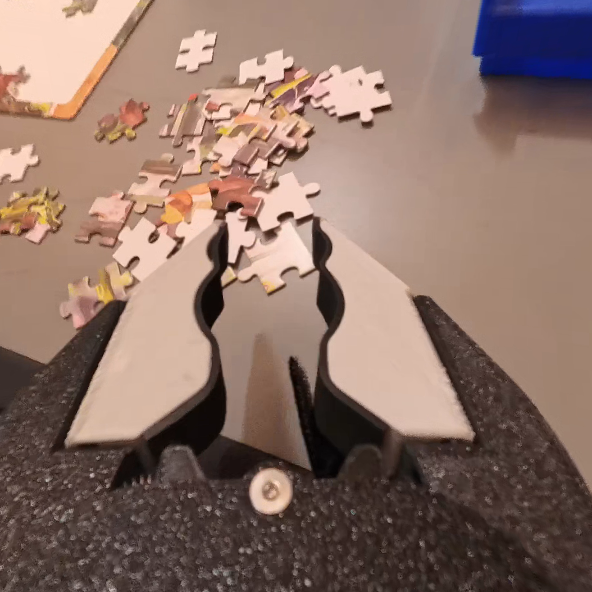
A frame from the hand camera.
Prompt: Which is nearer in depth, point column 236, row 253 or the board seen at column 40, row 33?
Response: point column 236, row 253

Prompt: Distance, point column 161, row 312 to point column 125, row 128? Give it in centimeters.
Response: 23.4

Prompt: How far does point column 125, row 128 lie from the point of view of this shot? Give it in centimeters.
Response: 25.5

Prompt: Point column 161, row 312 and point column 13, row 41: which of them is farther from the lens?
Response: point column 13, row 41

